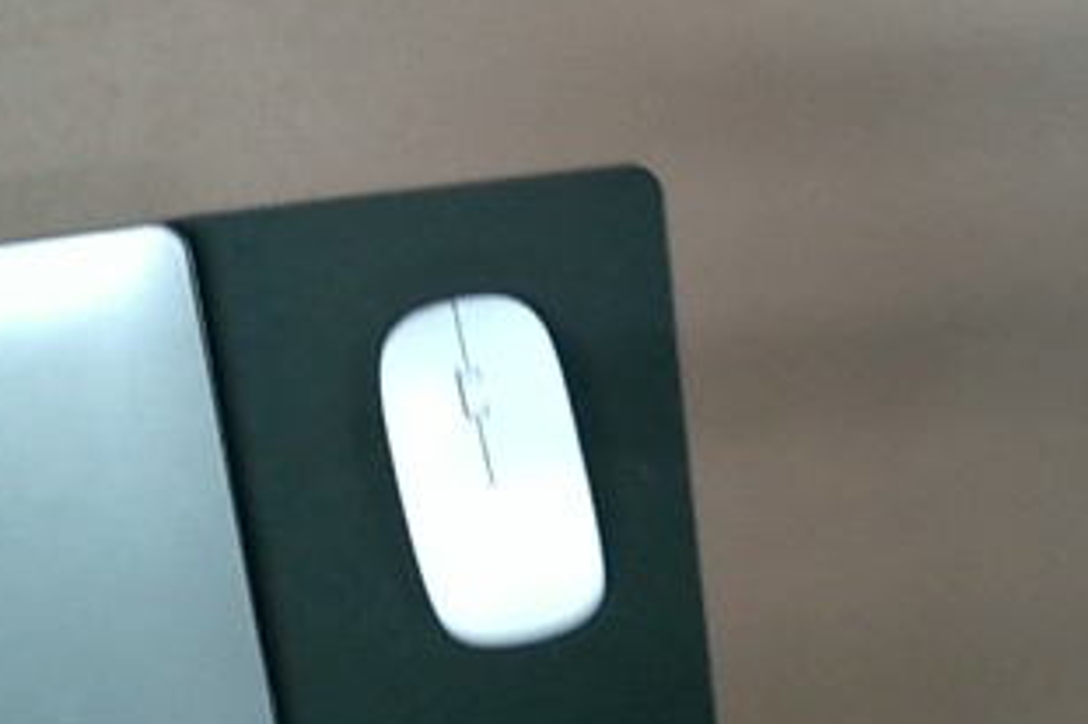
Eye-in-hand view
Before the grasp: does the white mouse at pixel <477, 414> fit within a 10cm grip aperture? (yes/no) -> Yes.
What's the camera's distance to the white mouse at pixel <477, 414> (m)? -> About 0.426m.
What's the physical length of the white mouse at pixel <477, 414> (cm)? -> About 11.4cm.
